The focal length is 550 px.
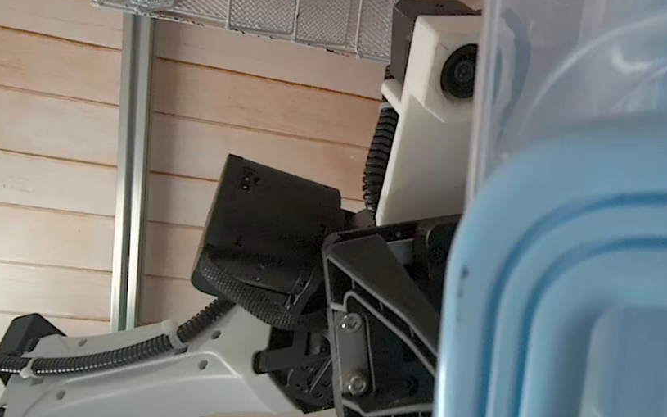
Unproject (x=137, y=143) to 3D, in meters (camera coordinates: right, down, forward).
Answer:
(-0.228, -0.076, 0.764)

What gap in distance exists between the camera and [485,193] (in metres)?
0.062

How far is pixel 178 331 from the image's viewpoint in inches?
14.49

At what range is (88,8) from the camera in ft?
2.407

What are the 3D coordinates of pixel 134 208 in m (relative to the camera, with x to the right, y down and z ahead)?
(-0.238, -0.001, 0.785)

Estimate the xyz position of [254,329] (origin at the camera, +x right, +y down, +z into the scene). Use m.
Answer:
(-0.041, 0.066, 0.341)

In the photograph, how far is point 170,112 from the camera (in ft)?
2.518

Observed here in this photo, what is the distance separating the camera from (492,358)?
64mm

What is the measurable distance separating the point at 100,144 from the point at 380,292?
67.5 centimetres

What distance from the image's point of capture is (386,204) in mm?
231

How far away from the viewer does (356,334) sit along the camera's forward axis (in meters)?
0.197

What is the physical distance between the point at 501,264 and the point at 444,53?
0.137 meters

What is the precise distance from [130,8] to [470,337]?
66.3 cm

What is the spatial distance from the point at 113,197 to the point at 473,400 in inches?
30.87

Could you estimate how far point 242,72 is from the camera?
2.465 feet

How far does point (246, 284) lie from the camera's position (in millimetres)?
284
